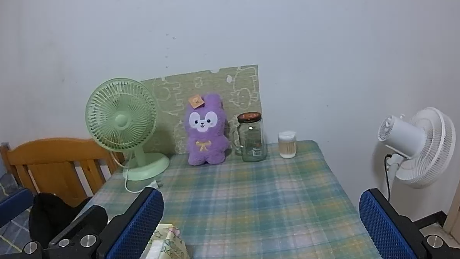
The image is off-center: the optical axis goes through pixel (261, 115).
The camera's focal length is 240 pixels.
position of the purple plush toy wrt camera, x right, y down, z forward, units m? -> (-0.166, 0.032, 0.710)
